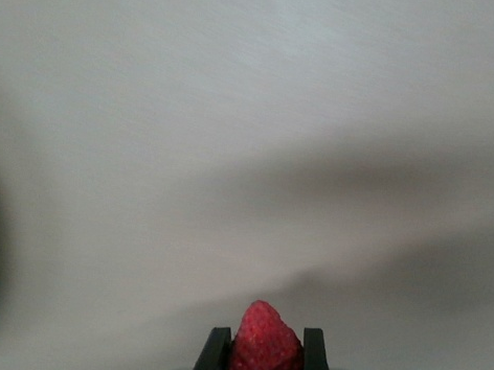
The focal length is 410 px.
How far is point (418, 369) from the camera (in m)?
0.205
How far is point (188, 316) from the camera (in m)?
0.211
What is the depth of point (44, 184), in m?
0.202
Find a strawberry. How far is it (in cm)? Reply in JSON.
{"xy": [265, 367], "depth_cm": 13.3}
